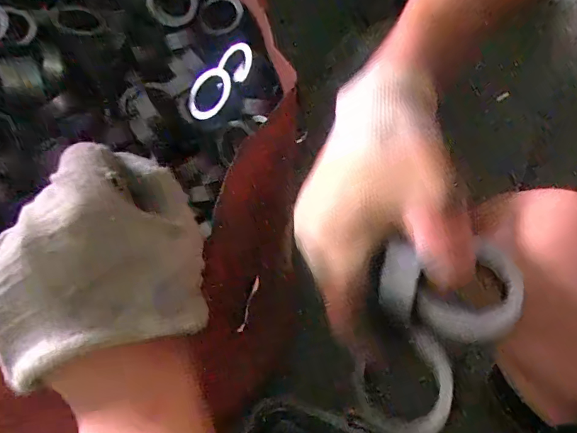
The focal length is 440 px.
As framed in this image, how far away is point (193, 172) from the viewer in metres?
0.46

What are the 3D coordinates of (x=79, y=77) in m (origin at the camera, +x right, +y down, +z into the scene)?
(-0.212, -0.141, 0.450)

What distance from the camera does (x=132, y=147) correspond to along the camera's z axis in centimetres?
45.1

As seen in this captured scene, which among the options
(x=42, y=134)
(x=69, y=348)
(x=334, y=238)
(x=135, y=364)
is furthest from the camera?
(x=42, y=134)

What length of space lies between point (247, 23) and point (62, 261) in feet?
1.39

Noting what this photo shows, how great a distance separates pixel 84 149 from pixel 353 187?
0.12 m

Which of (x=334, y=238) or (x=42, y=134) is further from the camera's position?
(x=42, y=134)

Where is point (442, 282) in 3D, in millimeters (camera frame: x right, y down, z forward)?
(72, 30, 205)

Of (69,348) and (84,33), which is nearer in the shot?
(69,348)

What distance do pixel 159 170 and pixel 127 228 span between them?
0.125ft

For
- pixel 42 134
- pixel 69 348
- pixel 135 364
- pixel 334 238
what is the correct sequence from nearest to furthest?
pixel 69 348
pixel 135 364
pixel 334 238
pixel 42 134

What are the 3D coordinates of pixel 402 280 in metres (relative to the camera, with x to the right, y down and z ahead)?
(0.054, 0.030, 0.210)

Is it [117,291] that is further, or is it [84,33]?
[84,33]

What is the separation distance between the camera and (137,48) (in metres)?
0.51

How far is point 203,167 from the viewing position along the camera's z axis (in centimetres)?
46.0

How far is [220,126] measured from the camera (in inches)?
17.36

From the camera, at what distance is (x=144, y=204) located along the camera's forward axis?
19.3 centimetres

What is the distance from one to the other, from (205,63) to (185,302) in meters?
0.44

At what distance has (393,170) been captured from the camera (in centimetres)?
20.9

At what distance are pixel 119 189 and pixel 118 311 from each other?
5.1 cm

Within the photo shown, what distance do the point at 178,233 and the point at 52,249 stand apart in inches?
1.93

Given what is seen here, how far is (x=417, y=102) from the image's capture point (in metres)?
0.22

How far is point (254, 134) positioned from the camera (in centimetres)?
45.7
